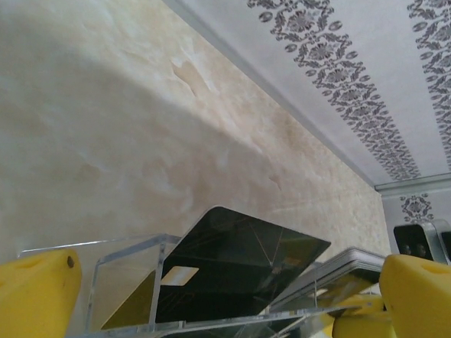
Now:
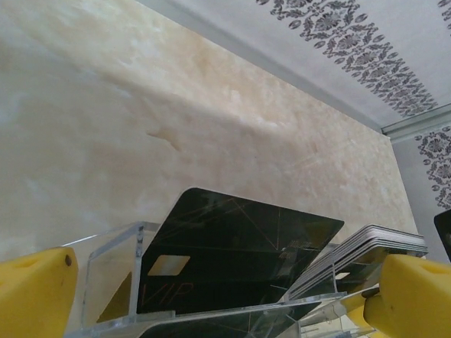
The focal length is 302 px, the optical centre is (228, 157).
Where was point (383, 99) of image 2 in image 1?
[382, 164]
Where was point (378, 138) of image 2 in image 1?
[371, 192]
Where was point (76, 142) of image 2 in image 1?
[243, 179]
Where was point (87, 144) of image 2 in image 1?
[247, 180]
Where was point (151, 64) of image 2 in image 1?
[268, 132]
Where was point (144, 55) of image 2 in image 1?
[265, 126]
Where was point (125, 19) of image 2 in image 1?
[258, 102]
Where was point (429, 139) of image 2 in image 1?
[411, 201]
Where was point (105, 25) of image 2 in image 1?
[251, 107]
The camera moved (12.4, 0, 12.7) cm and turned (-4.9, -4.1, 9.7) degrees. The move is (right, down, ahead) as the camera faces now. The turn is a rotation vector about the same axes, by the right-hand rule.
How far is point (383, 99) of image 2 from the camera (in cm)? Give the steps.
In image 1: (382, 164)
Lens distortion: small
With the camera's turn undone = (382, 164) rotated by (4.9, 4.1, -9.7) degrees = (408, 109)
Shift in x = 408 − 383 = 25 px
Pixels from centre = 408 − 228 = 180 px
Depth = (focal length × move right − pixels from centre × move ahead) / shift = (302 × 12.4 − 180 × 12.7) / 25 = (3744.8 − 2286) / 25 = 1458.8 / 25 = 58.4 cm
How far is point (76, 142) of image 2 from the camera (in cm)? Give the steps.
In image 1: (243, 179)
Lens distortion: small
With the camera's turn undone = (243, 179) rotated by (4.9, 4.1, -9.7) degrees = (266, 149)
Shift in x = 266 − 76 = 190 px
Pixels from centre = 266 − 228 = 38 px
Depth = (focal length × move right − pixels from centre × move ahead) / shift = (302 × 12.4 − 38 × 12.7) / 190 = (3744.8 − 482.6) / 190 = 3262.2 / 190 = 17.2 cm
